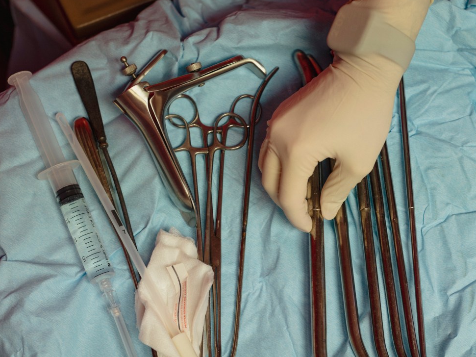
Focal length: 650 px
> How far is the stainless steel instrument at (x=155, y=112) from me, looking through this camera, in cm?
Maybe 54.1cm.
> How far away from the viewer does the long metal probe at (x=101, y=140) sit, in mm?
I'd say 544mm.
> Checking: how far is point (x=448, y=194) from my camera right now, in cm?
Estimated at 56.6cm.
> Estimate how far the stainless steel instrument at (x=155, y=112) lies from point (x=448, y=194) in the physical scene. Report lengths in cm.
I get 26.2cm.
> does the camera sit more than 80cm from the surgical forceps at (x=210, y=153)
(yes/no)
No.
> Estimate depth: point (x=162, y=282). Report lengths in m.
It's 0.498m away.
